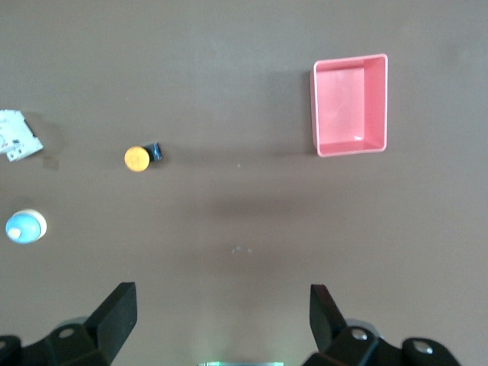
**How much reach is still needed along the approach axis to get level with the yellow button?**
315 millimeters

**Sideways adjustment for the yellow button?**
Left: 161 millimeters

